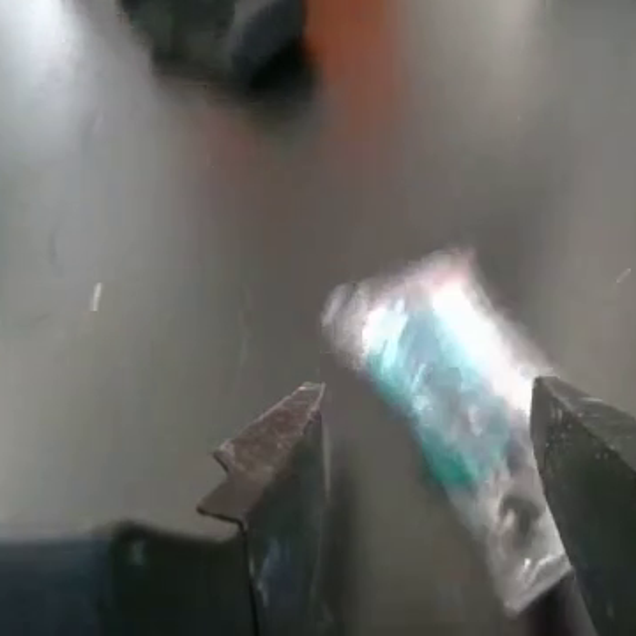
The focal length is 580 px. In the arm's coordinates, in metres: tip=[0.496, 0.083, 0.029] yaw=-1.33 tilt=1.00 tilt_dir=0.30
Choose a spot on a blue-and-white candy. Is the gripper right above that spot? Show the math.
Blue-and-white candy: pixel (449, 398)
Going straight down, the gripper lands at: (429, 461)
Error right in the image ≈ 0.005 m
Error up in the image ≈ 0.015 m
Image right, in the arm's axes = (cos(yaw), sin(yaw)) = (cos(-1.33), sin(-1.33)) = (0.238, -0.971)
Image up, in the arm's axes = (-sin(yaw), cos(yaw)) = (0.971, 0.238)
Move = error right × image right + error up × image up = 0.005 × (0.238, -0.971) + 0.015 × (0.971, 0.238) = (0.016, -0.001) m
Target = tip + move = (0.496, 0.083) + (0.016, -0.001) = (0.512, 0.082) m
Distance to move = √(0.016² + (-0.001)²) = 0.016 m
Lined up (within 0.02 m)? 0.016 < 0.02, so yes
